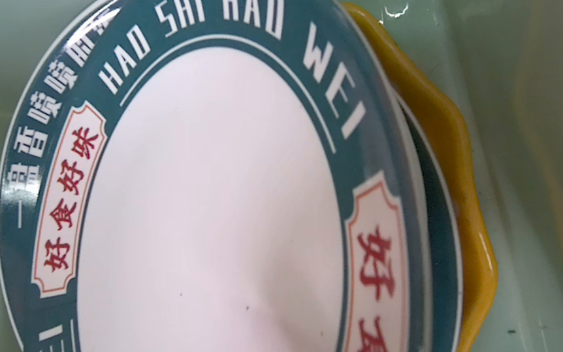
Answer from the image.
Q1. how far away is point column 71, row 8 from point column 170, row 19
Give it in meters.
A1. 0.061

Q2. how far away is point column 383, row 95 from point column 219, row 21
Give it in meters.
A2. 0.068

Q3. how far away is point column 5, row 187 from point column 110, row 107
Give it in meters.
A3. 0.070

